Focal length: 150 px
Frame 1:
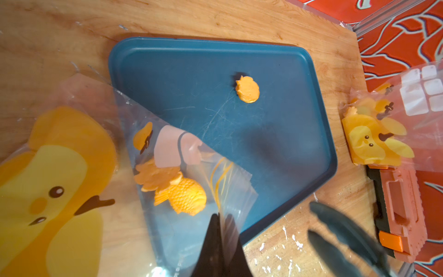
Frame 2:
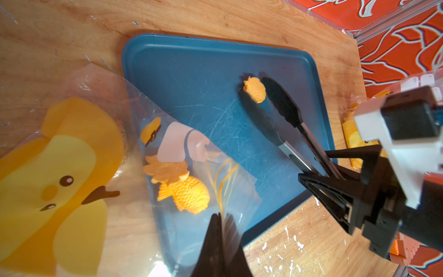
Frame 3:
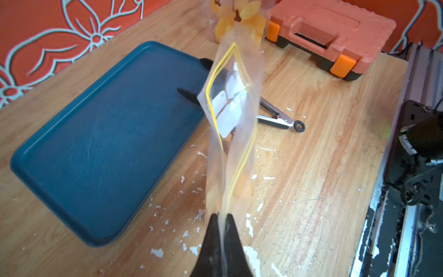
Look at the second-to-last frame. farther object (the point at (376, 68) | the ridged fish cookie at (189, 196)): The point at (376, 68).
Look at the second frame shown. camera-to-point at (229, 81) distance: 24 centimetres.
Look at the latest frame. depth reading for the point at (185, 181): 27 centimetres.
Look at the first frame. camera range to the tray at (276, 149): 27 centimetres.
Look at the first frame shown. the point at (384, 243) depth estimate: 40 centimetres.
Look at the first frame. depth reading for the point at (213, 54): 24 centimetres.
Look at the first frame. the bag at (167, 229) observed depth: 18 centimetres.
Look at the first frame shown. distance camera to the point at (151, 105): 18 centimetres.
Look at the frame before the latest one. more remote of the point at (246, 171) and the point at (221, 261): The point at (246, 171).
